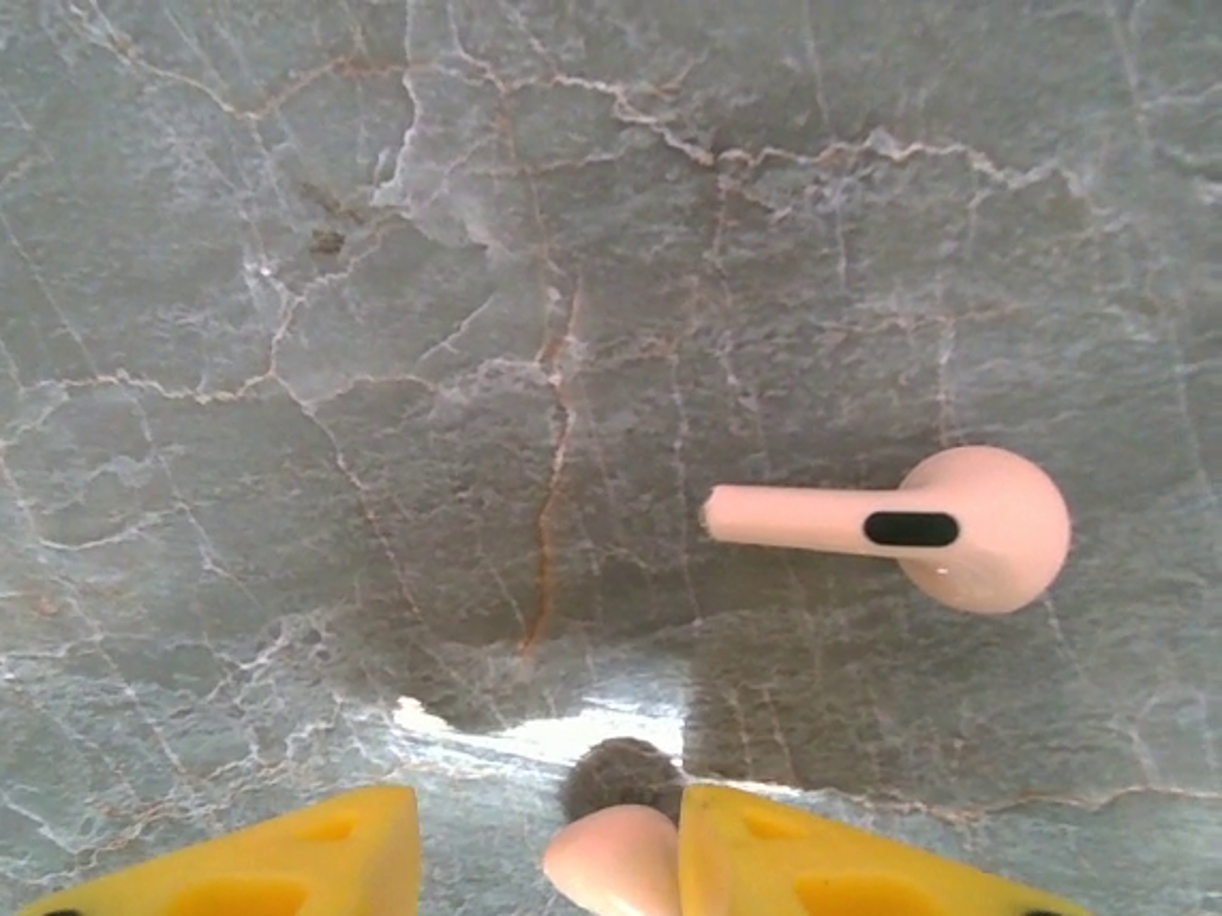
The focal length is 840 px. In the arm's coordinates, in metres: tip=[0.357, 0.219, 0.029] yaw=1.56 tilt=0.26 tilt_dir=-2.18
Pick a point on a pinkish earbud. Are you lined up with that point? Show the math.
Pinkish earbud: pixel (619, 867)
Where the gripper would land: (568, 762)
Error right in the picture ≈ 0.008 m
Error up in the picture ≈ -0.009 m
Picture right, in the arm's axes = (cos(yaw), sin(yaw)) = (cos(1.56), sin(1.56)) = (0.011, 1.000)
Picture up, in the arm's axes = (-sin(yaw), cos(yaw)) = (-1.000, 0.011)
Move = error right * picture right + error up * picture up = 0.008 * (0.011, 1.000) + (-0.009) * (-1.000, 0.011) = (0.009, 0.008) m
New position = tip + move = (0.357, 0.219) + (0.009, 0.008) = (0.366, 0.227) m
Length of the move = sqrt(0.009^2 + 0.008^2) = 0.012 m
Lined up (within 0.02 m)? 0.012 < 0.02, so yes
